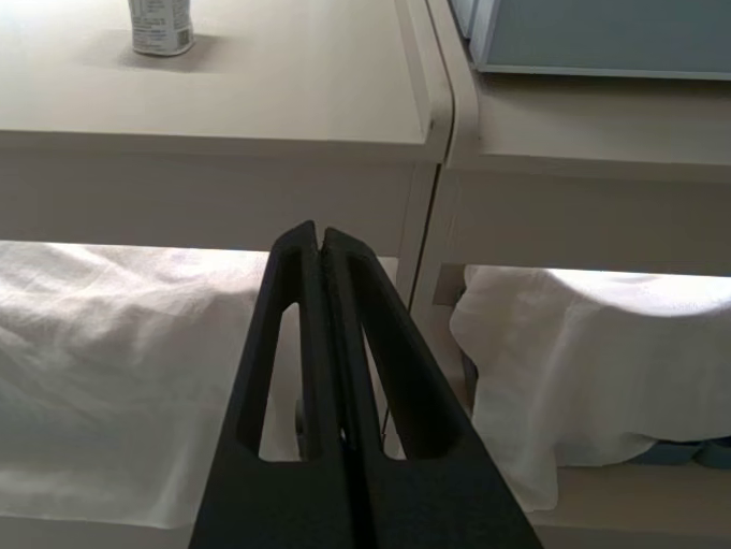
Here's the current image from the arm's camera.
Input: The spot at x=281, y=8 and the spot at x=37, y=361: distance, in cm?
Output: 46.3
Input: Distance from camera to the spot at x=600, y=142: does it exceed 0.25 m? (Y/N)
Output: Y
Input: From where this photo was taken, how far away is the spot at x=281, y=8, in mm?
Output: 605
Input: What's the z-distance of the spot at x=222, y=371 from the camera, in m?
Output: 0.734
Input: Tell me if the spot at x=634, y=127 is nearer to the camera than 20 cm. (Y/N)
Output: N
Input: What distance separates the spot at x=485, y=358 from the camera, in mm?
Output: 877
